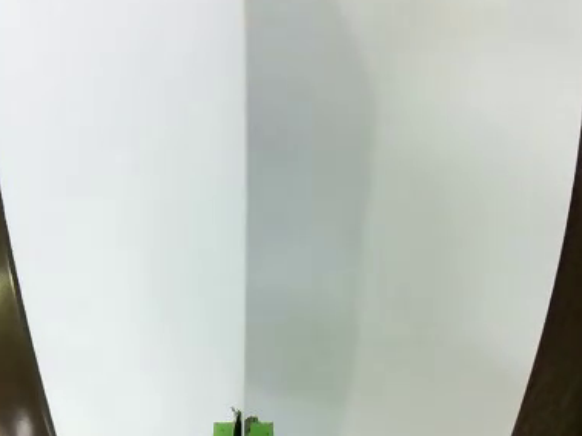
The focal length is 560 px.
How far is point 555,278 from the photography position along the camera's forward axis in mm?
133

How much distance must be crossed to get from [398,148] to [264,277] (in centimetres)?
6.2

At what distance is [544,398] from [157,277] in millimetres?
138

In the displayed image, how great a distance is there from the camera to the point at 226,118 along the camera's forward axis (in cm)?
16.4

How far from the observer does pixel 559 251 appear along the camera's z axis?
0.427ft

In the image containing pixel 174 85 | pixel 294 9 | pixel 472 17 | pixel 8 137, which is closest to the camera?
pixel 472 17

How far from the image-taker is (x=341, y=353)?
0.172 m

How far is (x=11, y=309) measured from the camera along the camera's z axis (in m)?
0.246

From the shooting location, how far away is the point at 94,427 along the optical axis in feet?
0.835

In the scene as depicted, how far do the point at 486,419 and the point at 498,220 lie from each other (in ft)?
0.205

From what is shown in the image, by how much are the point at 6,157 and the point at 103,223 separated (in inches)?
2.40

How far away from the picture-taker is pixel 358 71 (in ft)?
0.462

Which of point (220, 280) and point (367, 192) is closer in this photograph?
point (367, 192)

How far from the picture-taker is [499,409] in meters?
0.150

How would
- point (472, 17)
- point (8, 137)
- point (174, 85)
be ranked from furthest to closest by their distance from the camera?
point (8, 137) > point (174, 85) > point (472, 17)

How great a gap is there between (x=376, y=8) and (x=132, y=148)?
9.6cm

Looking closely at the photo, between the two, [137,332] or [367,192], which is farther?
[137,332]

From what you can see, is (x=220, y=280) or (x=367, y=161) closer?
(x=367, y=161)

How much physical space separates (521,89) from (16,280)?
0.754 ft

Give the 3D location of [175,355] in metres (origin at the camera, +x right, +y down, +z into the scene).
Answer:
(-0.045, 0.053, 0.208)

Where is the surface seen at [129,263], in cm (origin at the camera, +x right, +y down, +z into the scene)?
(-6.1, 1.7, 20.4)

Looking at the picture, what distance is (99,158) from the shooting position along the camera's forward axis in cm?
19.3

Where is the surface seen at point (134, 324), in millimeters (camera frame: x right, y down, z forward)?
(-63, 42, 214)
